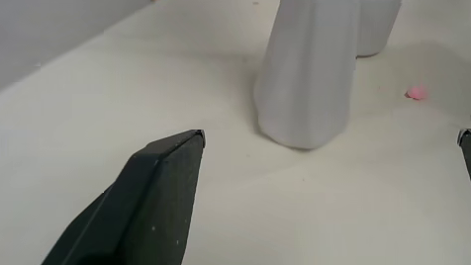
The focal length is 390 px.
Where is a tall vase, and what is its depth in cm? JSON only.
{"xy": [304, 84], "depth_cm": 25.8}
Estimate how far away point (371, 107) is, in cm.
34.3
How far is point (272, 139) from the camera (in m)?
0.304
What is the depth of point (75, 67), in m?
0.333
